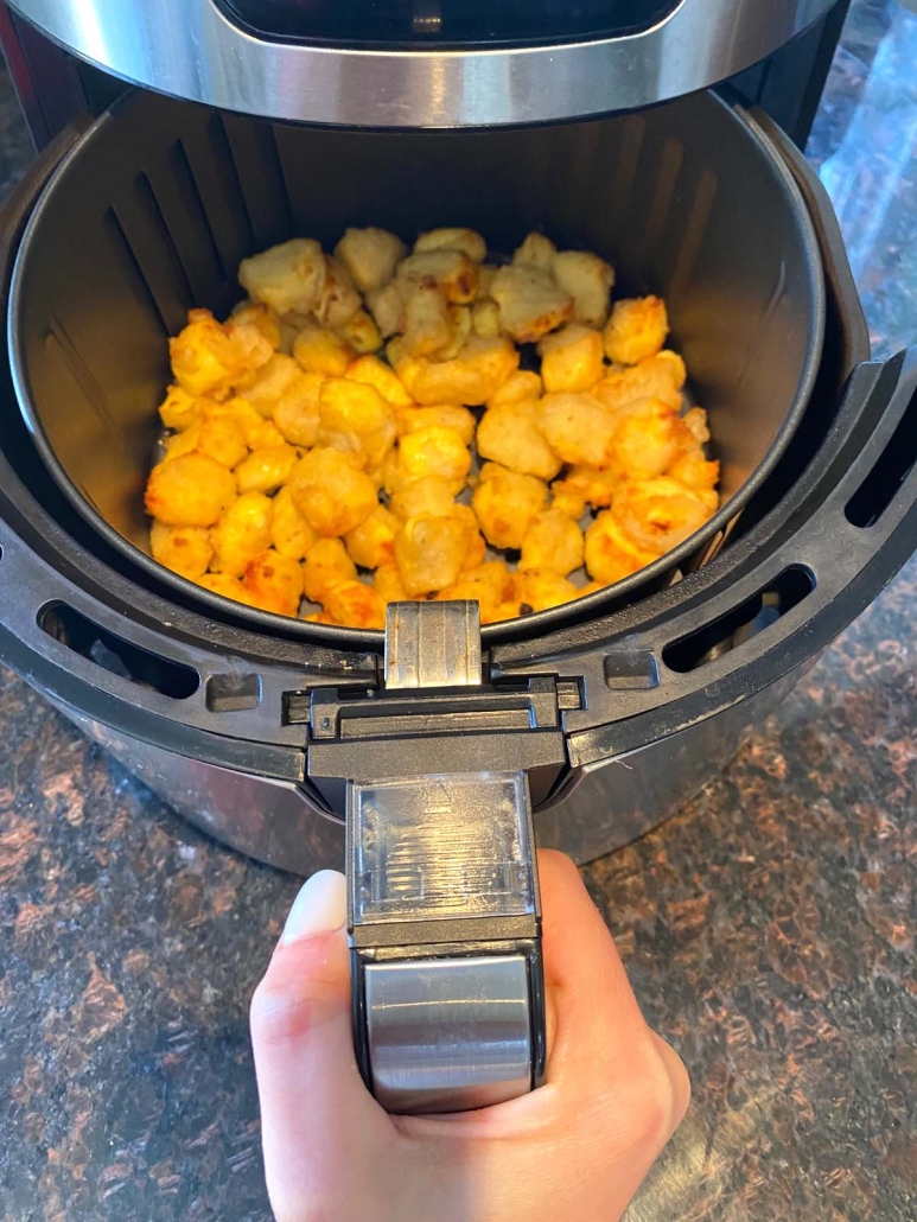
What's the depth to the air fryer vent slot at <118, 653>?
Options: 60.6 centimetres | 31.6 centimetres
31.6 centimetres

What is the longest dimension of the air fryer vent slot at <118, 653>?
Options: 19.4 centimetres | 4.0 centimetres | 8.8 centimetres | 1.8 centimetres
4.0 centimetres

